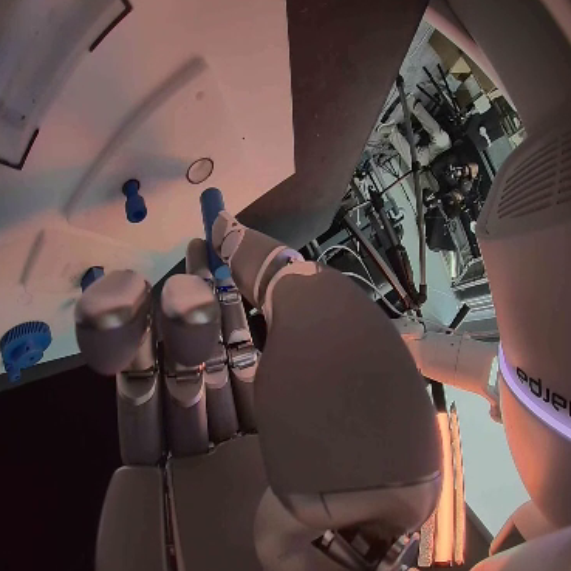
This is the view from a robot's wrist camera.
Prompt: What's the range from the camera to the surface at (336, 172)? I need it in cm. Just the number.
Response: 31.1

Prompt: What distance is the surface at (280, 112) from the camera at? I need it in cm. Just the number.
Response: 14.3

Prompt: Which sits further from the lens, the surface at (310, 124) or the surface at (214, 163)?
Response: surface at (310, 124)

Prompt: What's the depth of the surface at (254, 205) in this frame? I need it in cm. Just the number.
Response: 25.4

Prompt: Say whether the surface at (276, 231) is located less than 23 cm from the camera that shot this. Write 1 for yes and 0 for no.
Response: 0

Prompt: Compute the depth of the surface at (434, 342) in camera coordinates. I need it in cm. Just the number.
Response: 41.8

Prompt: From the surface at (276, 231), how far is the surface at (254, 205)? I need it in cm. Just the number.
Response: 13.9

